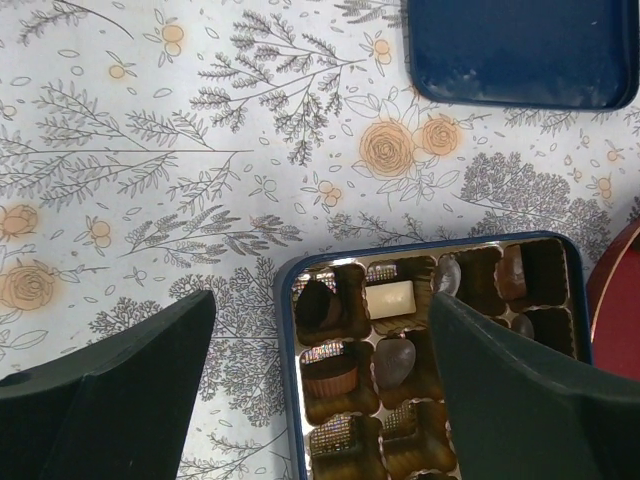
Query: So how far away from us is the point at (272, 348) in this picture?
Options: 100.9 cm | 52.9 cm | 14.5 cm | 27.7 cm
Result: 27.7 cm
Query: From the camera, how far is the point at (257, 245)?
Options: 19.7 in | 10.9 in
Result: 10.9 in
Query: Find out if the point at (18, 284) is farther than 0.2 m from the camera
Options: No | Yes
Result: Yes
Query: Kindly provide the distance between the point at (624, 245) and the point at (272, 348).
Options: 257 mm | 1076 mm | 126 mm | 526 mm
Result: 257 mm
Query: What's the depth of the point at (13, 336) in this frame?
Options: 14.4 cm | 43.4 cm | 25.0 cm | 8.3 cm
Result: 25.0 cm
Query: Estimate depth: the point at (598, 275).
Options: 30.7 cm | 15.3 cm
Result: 30.7 cm
